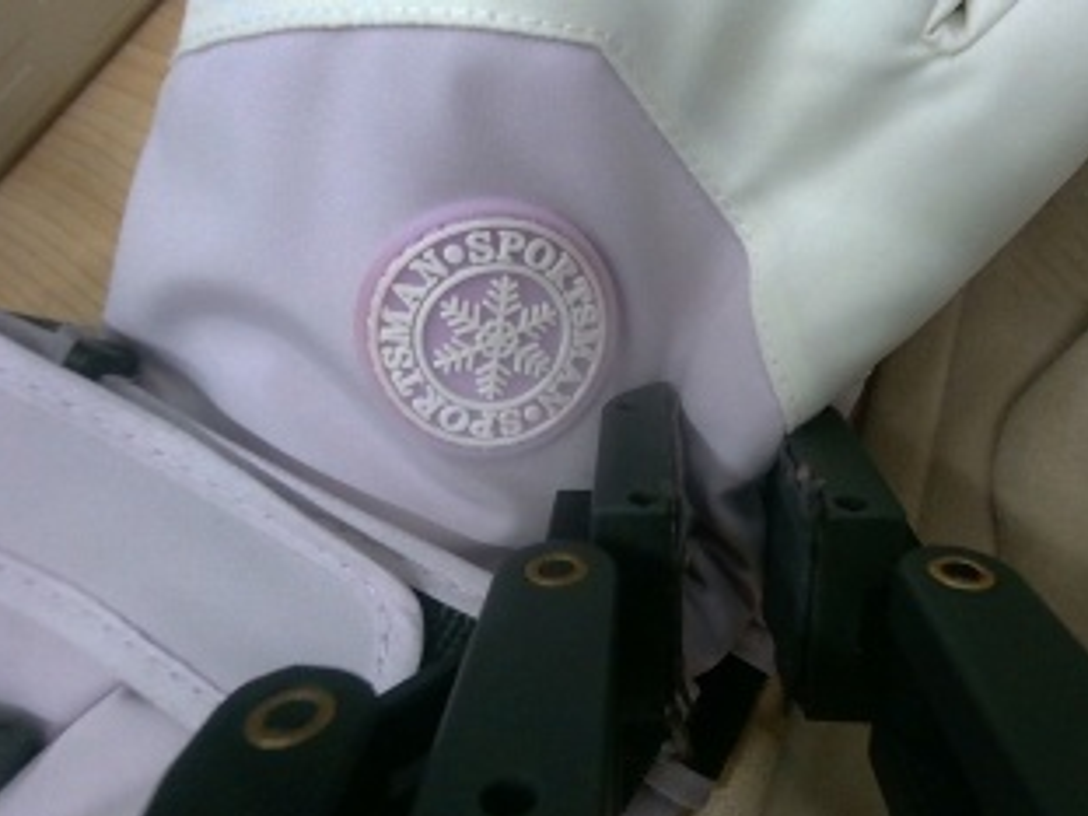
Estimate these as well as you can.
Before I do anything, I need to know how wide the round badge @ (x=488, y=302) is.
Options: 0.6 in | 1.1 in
1.1 in
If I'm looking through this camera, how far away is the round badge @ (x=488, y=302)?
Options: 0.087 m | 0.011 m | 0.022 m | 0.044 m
0.087 m
